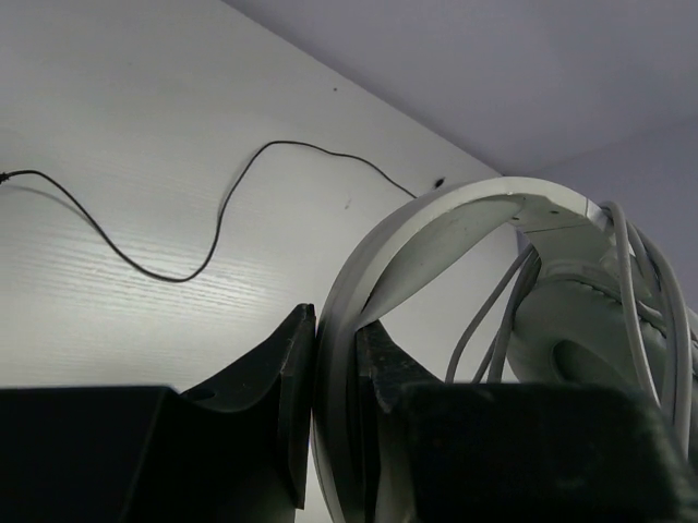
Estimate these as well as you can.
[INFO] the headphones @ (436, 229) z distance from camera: 14 centimeters.
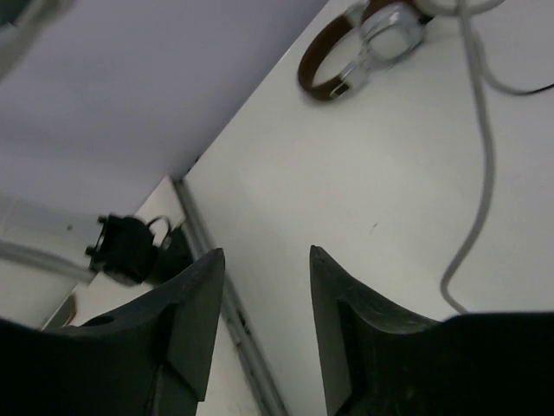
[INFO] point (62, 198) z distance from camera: 71 centimeters.
